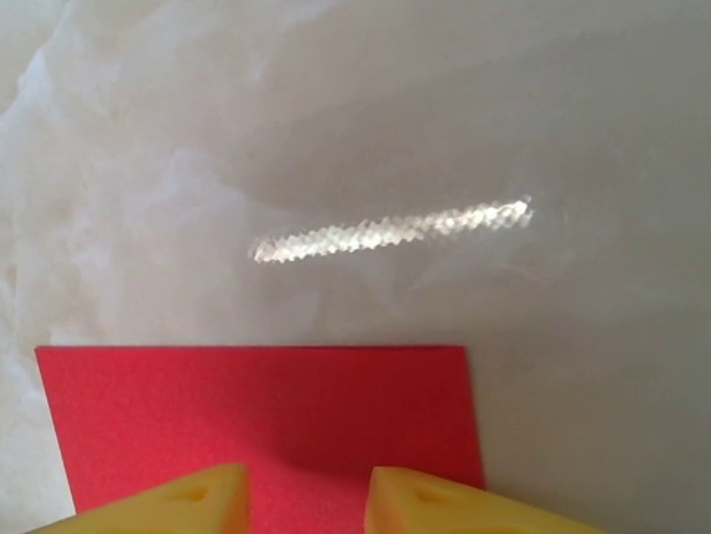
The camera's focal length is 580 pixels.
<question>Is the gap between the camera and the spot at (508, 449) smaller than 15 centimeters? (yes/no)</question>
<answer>Yes.</answer>
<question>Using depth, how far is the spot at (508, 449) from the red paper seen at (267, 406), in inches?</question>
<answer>1.5 inches.</answer>
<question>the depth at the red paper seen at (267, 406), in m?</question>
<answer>0.097 meters.</answer>
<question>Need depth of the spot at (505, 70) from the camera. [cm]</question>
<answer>7.2 centimeters.</answer>
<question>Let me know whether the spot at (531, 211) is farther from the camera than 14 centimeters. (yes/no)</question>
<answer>No.</answer>
